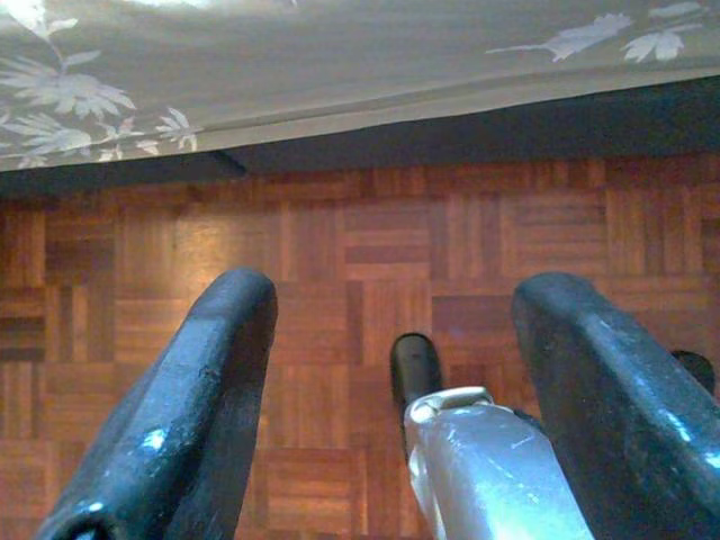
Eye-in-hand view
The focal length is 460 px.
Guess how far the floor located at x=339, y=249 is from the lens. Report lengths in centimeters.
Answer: approximately 68.8 centimetres
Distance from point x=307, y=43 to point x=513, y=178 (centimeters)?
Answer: approximately 42.8 centimetres
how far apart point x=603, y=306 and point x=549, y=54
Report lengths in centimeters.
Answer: approximately 33.2 centimetres
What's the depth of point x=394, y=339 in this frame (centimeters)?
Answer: approximately 67.6 centimetres
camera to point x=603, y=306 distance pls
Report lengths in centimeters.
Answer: approximately 7.8 centimetres
